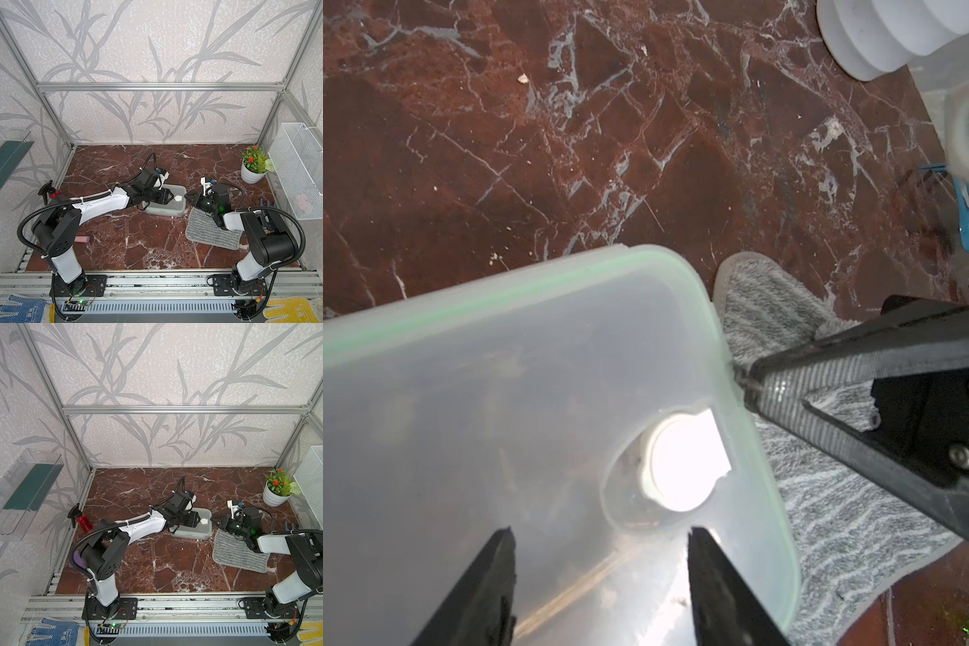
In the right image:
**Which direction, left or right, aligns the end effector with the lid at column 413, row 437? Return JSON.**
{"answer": "left"}

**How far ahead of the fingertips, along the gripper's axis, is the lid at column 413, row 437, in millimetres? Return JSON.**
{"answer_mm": 61}

